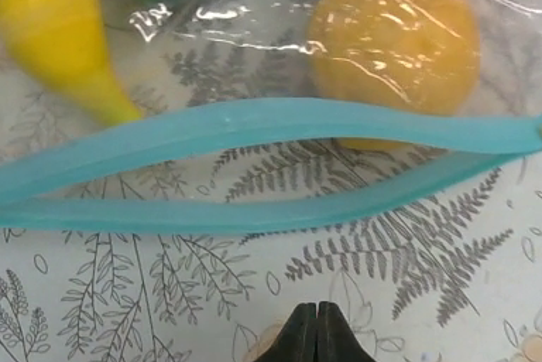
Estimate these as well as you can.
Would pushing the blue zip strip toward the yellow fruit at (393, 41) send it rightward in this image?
Yes
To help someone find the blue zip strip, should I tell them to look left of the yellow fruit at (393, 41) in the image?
Yes
